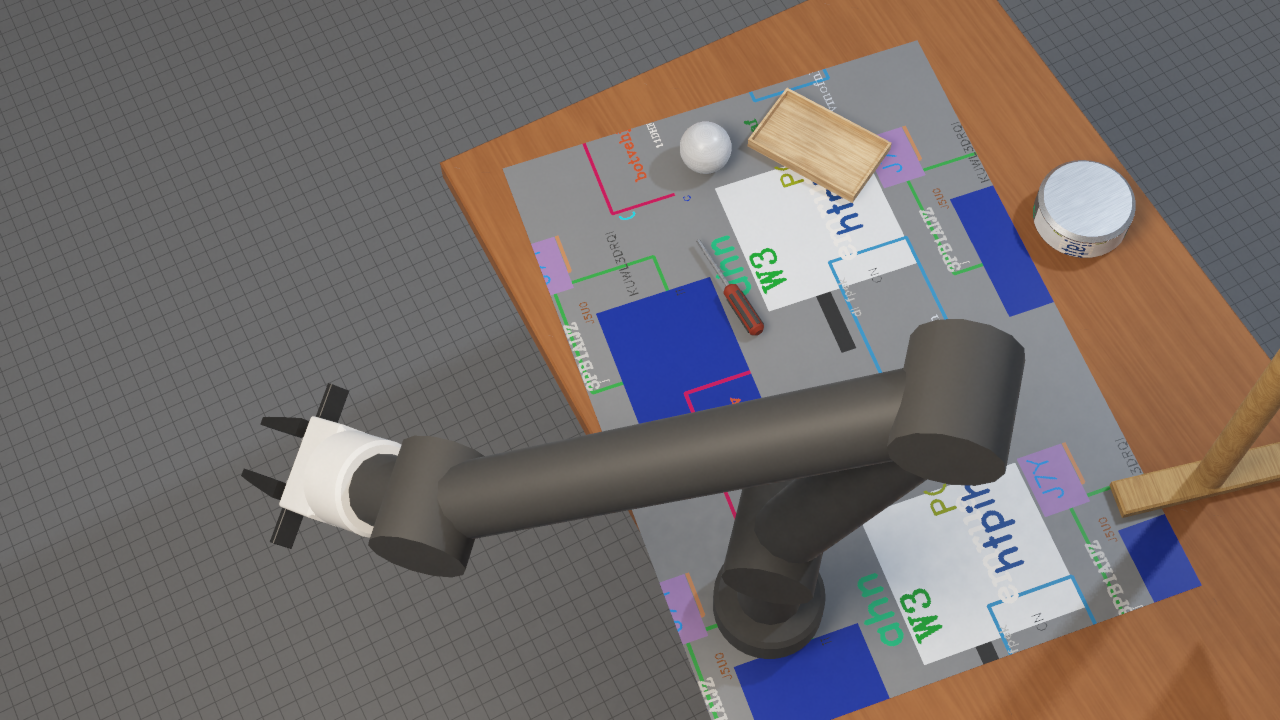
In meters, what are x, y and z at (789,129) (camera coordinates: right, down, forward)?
(0.138, -0.212, 1.619)

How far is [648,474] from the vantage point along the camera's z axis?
42.41 inches

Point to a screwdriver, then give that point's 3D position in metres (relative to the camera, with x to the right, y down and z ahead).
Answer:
(737, 300), at (0.085, -0.052, 1.529)

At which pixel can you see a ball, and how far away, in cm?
[705, 147], 156.5 cm

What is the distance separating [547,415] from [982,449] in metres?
1.398

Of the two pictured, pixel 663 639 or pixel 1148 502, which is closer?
pixel 1148 502

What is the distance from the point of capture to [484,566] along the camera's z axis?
7.366 feet

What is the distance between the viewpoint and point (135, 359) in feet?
7.819

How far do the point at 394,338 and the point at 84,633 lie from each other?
0.551 meters

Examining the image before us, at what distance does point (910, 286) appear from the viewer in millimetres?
1549

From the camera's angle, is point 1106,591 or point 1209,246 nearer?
point 1106,591

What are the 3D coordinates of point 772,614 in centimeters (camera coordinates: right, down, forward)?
(10.2, 19.6, 135.6)

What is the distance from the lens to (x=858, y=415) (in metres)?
1.013

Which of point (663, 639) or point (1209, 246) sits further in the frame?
point (1209, 246)

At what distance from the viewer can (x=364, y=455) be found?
1.224 metres

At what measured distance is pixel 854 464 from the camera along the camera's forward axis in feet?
3.383

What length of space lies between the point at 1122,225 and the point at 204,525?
127.7 cm

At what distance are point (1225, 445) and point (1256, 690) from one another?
195mm

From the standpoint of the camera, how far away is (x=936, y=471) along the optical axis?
1015mm
